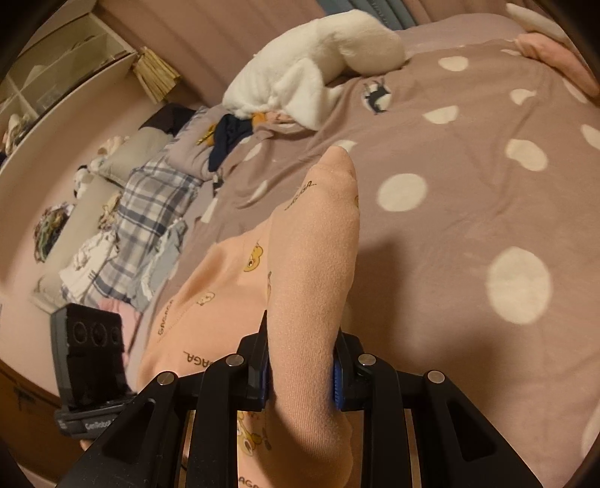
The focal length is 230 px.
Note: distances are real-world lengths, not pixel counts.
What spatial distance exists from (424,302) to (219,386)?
0.164 meters

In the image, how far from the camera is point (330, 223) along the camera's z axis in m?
0.111

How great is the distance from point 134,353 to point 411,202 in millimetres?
671

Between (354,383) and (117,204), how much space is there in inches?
39.54

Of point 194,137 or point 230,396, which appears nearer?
point 230,396

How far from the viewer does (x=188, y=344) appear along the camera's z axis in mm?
131

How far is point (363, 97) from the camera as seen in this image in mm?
381

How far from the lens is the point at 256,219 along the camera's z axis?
1.371 ft

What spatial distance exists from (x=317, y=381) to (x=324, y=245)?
0.191ft

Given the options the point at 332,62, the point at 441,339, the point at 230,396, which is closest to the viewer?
the point at 230,396

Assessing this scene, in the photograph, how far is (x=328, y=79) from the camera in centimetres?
40.4

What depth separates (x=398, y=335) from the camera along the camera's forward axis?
0.541 feet

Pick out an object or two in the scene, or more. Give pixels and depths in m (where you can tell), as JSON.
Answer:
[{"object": "shelf", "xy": [56, 67]}, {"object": "white plush toy", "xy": [318, 64], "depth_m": 0.367}]

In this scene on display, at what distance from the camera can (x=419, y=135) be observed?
27.1cm

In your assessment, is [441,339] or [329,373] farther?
[441,339]

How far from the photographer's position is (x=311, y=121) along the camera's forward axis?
43.7 centimetres

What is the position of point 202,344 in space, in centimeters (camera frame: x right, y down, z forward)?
(-6.0, 5.4, 12.9)

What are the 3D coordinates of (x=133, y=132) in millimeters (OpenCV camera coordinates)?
(-1002, -757, 978)
